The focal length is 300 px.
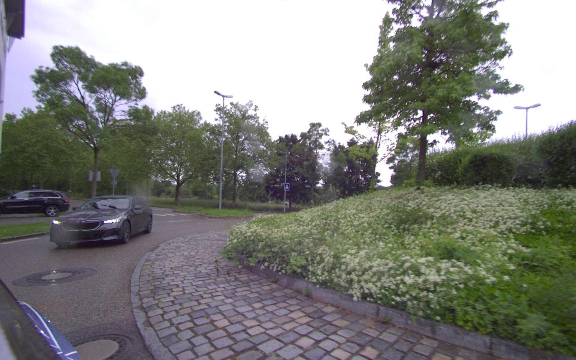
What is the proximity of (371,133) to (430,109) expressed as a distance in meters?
6.28

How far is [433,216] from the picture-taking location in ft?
18.3

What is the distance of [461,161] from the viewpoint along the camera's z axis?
36.5 feet

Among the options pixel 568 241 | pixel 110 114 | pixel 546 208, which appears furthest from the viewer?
pixel 110 114

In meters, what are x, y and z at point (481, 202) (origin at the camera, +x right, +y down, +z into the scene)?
(3.76, 0.43, 5.70)

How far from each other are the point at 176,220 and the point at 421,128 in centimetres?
1575

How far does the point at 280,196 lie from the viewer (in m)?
39.8

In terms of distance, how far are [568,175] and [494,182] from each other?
75.6 inches

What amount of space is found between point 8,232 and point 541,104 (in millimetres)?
36213

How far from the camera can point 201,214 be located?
976 inches

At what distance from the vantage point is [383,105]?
283 inches

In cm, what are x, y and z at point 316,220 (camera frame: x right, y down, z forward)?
(80, 99, 725)

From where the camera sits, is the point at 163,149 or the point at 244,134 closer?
the point at 244,134

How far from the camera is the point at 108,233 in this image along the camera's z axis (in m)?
9.05

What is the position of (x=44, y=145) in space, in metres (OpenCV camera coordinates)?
(-33.31, -4.49, 41.74)

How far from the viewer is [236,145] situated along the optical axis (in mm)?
33131

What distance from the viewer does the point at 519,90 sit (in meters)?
6.35

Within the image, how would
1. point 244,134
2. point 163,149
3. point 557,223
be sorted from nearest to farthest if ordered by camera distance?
point 557,223 → point 244,134 → point 163,149

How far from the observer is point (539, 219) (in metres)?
4.82

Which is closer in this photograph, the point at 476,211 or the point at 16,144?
the point at 476,211

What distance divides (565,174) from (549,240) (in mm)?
5255

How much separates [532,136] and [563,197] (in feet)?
20.4

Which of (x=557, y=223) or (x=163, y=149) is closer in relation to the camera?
(x=557, y=223)
